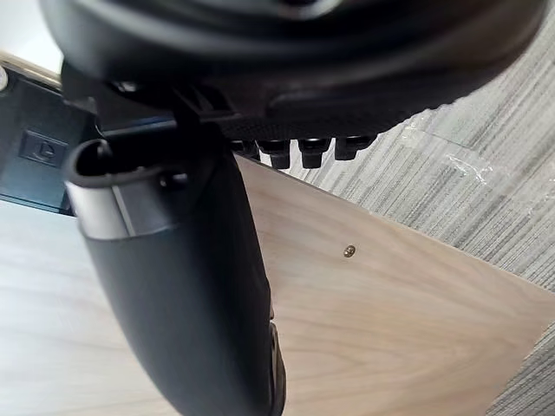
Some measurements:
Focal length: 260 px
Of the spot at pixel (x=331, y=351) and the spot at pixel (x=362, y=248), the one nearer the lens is the spot at pixel (x=362, y=248).
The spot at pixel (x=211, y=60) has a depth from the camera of 44mm.
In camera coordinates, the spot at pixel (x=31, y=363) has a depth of 137mm.
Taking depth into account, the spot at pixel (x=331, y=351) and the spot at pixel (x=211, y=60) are 221mm apart.
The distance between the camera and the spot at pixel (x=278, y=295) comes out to 169mm.
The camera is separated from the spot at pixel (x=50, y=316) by 129mm.
